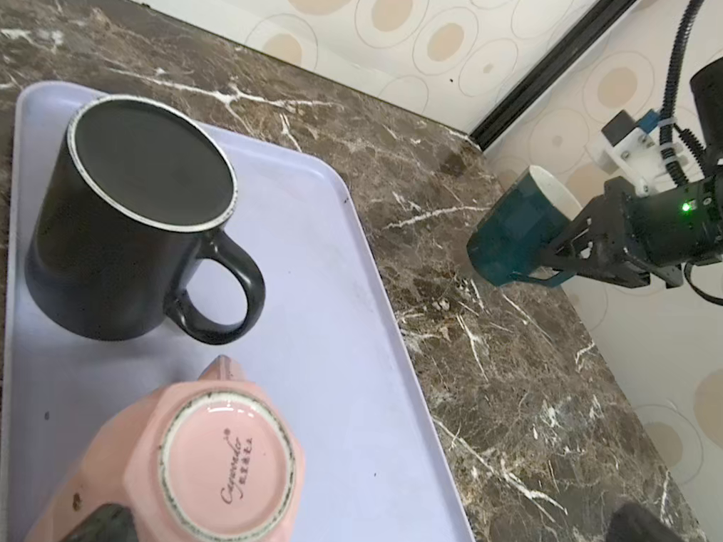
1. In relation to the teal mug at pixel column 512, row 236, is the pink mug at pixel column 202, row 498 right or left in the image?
left
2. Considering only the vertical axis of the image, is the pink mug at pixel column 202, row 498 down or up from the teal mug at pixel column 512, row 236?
down
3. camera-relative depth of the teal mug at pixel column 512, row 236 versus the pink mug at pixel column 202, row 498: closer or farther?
farther
